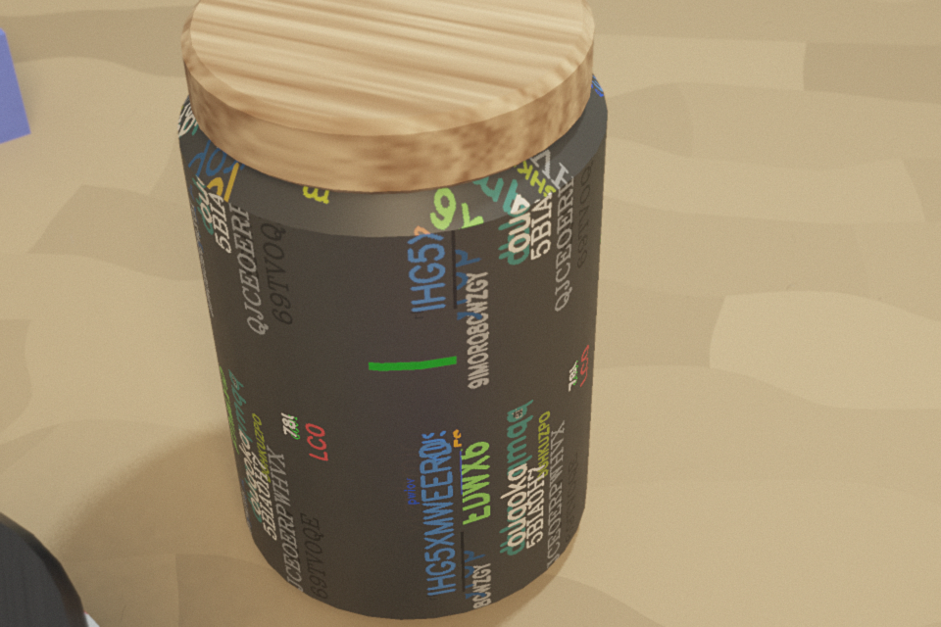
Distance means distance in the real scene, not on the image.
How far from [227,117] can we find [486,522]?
3.99 inches

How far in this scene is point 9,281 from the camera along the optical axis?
1.319 ft

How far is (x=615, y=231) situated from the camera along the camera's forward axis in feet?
1.364

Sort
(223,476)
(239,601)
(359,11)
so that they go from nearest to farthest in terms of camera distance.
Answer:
1. (359,11)
2. (239,601)
3. (223,476)

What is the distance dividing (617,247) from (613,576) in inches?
4.86

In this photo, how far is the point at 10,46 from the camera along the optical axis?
0.508m

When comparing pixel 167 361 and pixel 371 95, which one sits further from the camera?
pixel 167 361

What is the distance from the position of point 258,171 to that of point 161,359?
14.7cm

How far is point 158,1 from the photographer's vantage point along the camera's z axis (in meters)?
0.533

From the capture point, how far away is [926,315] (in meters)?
0.384

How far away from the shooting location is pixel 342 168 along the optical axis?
0.230 meters

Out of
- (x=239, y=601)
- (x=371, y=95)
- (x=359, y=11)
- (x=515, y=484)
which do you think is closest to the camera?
(x=371, y=95)

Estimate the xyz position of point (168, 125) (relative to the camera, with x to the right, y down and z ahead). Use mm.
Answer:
(-101, -63, 465)

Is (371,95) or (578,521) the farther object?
(578,521)

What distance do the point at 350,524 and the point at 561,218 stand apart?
0.080m

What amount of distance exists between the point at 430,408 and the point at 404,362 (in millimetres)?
13

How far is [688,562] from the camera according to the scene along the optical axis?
319 mm

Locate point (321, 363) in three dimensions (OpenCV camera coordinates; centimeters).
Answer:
(-2.7, 0.9, 25.5)

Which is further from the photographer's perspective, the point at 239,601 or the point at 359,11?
the point at 239,601

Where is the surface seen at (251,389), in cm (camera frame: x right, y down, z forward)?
(-4.3, 1.5, 27.3)

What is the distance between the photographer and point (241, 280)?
25.3cm

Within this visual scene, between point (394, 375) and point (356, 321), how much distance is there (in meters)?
0.014

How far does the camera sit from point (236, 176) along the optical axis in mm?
243
